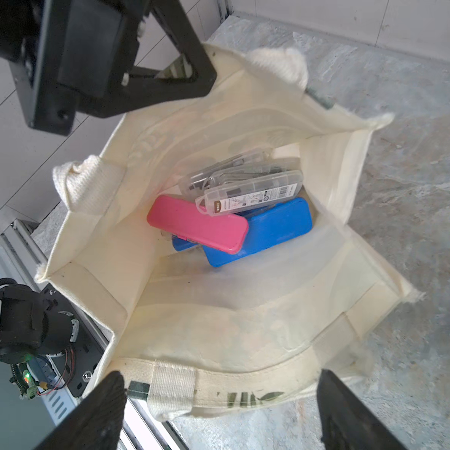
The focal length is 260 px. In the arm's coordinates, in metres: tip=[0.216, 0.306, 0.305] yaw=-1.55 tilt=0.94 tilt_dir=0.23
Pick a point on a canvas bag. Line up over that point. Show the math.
Canvas bag: pixel (237, 317)
Where the gripper would land: (276, 369)
Gap right in the image: about -0.027 m
Gap up in the image: about 0.047 m
Image right, in the arm's axes = (cos(yaw), sin(yaw)) = (cos(-1.55), sin(-1.55)) = (0.021, -1.000)
Image up, in the arm's axes = (-sin(yaw), cos(yaw)) = (1.000, 0.021)
Move = gap right * image right + gap up * image up = -0.027 * (0.021, -1.000) + 0.047 * (1.000, 0.021) = (0.046, 0.028) m
Target = tip + move = (0.216, 0.306) + (0.046, 0.028) = (0.262, 0.334) m
Distance to move = sqrt(0.046^2 + 0.028^2) = 0.054 m
Lined up before moving (within 0.02 m)? 0.054 >= 0.02, so no
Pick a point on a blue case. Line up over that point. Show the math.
Blue case: pixel (273, 230)
Where the gripper would land: (276, 369)
Gap right in the image: about 0.018 m
Gap up in the image: about 0.130 m
Image right, in the arm's axes = (cos(yaw), sin(yaw)) = (cos(-1.55), sin(-1.55)) = (0.021, -1.000)
Image up, in the arm's axes = (-sin(yaw), cos(yaw)) = (1.000, 0.021)
Move = gap right * image right + gap up * image up = 0.018 * (0.021, -1.000) + 0.130 * (1.000, 0.021) = (0.130, -0.015) m
Target = tip + move = (0.216, 0.306) + (0.130, -0.015) = (0.346, 0.291) m
Distance to move = sqrt(0.130^2 + (-0.015)^2) = 0.131 m
Lined up before moving (within 0.02 m)? 0.131 >= 0.02, so no
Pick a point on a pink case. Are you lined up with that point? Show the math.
Pink case: pixel (196, 222)
Where the gripper would land: (276, 369)
Gap right in the image: about -0.061 m
Gap up in the image: about 0.133 m
Image right, in the arm's axes = (cos(yaw), sin(yaw)) = (cos(-1.55), sin(-1.55)) = (0.021, -1.000)
Image up, in the arm's axes = (-sin(yaw), cos(yaw)) = (1.000, 0.021)
Move = gap right * image right + gap up * image up = -0.061 * (0.021, -1.000) + 0.133 * (1.000, 0.021) = (0.132, 0.064) m
Target = tip + move = (0.216, 0.306) + (0.132, 0.064) = (0.348, 0.370) m
Distance to move = sqrt(0.132^2 + 0.064^2) = 0.147 m
Lined up (within 0.02 m)? 0.147 >= 0.02, so no
